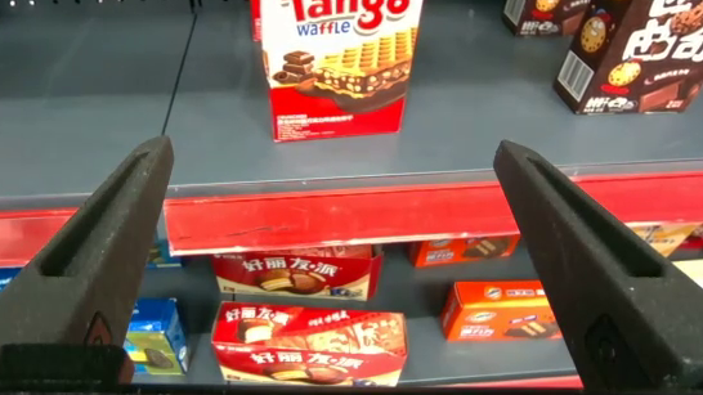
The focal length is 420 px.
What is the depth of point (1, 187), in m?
0.283
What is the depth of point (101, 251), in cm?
7.9
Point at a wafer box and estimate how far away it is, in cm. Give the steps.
Pixel: (341, 35)
Edges: (260, 36), (417, 36)
Size in the image = 417 - 260 = 157 px
True size ≈ 10.0 cm
Distance from the camera = focal length * true size / size in the image = 420 * 10.0 / 157 = 26.8 cm
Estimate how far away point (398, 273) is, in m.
0.662
